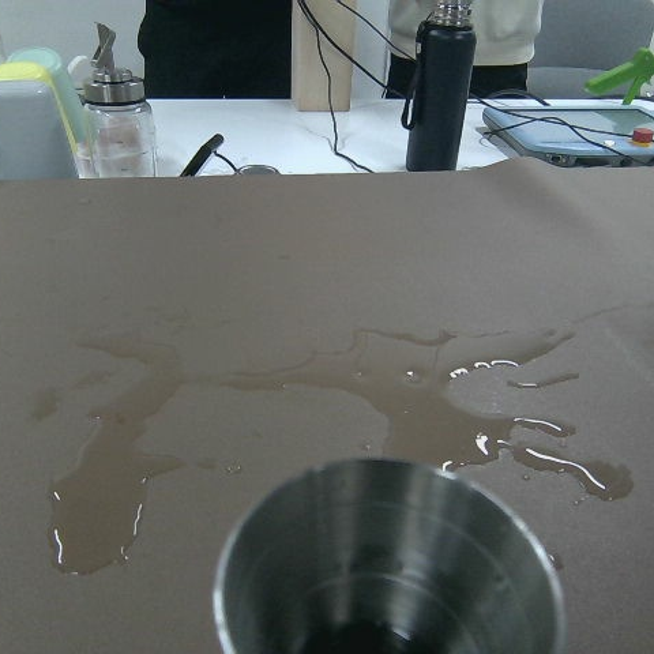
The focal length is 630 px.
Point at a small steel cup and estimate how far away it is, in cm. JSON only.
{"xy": [388, 567], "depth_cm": 11.3}
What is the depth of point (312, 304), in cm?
37.1
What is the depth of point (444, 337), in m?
0.350
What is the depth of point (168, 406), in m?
0.291
